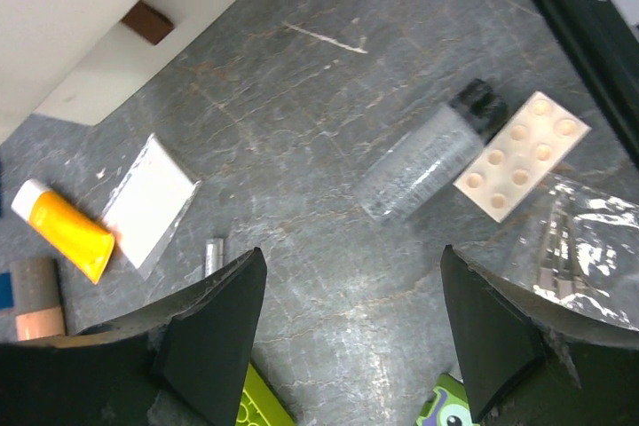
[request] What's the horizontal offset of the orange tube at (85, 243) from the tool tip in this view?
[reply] Lining my fingers up with the orange tube at (85, 243) takes a sideways move of 22.5 centimeters to the left.
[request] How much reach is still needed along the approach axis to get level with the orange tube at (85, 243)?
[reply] Measured along the approach axis, the fingertips are short of the orange tube at (85, 243) by 10.0 centimeters.
